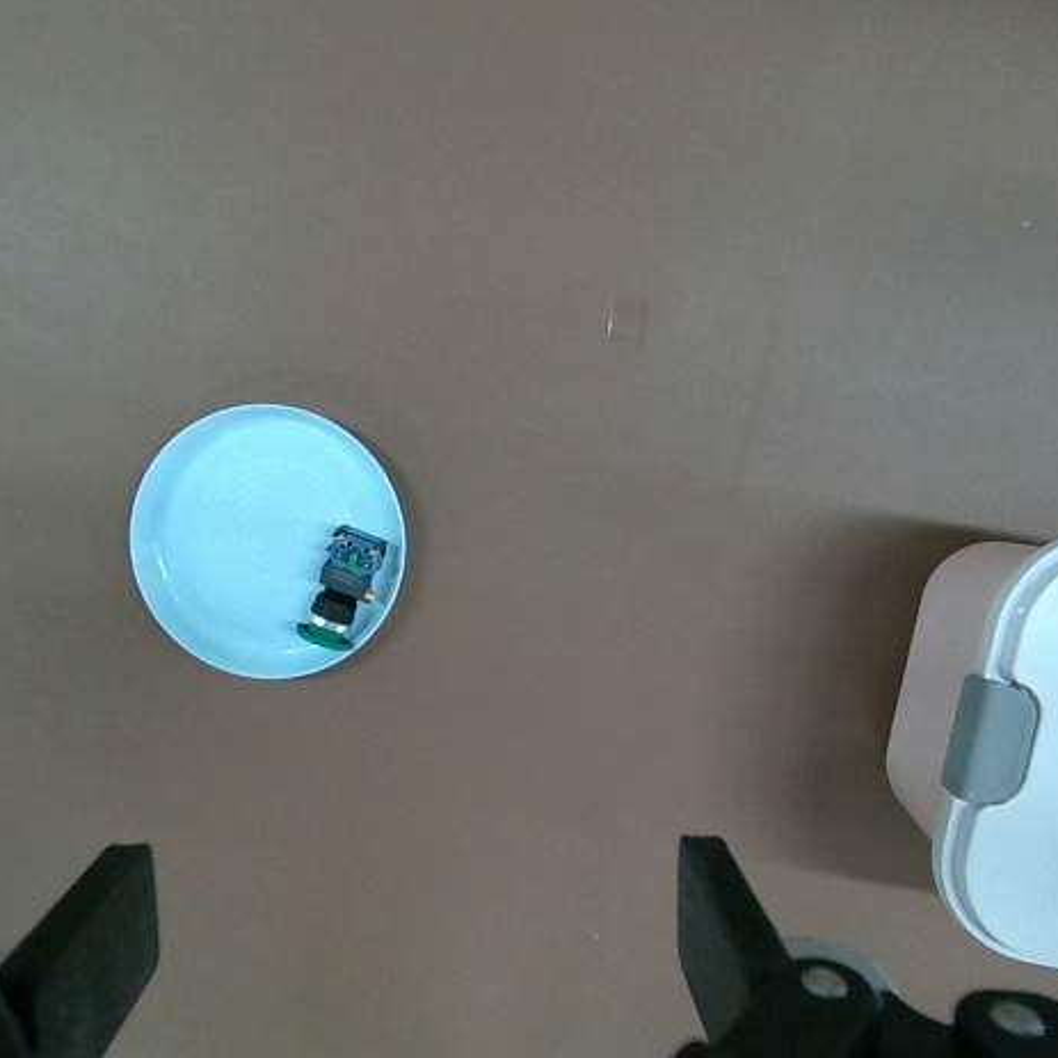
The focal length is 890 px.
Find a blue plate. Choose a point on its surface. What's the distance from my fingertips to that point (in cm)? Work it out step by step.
Where the fingertips would meet: at (422, 854), depth ≈ 16.4 cm
Blue plate: at (211, 531), depth ≈ 60.3 cm
Ahead = object depth − fingertip depth = 60.3 − 16.4 = 43.9 cm
Right of the fingertips ≈ -17.1 cm
Down from the fingertips ≈ -5.4 cm
Distance = √(ahead² + right² + down²) = √(43.9² + (-17.1)² + (-5.4)²) = 47.4 cm
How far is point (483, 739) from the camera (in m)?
0.618
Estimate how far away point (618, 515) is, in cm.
59.8
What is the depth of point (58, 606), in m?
0.616
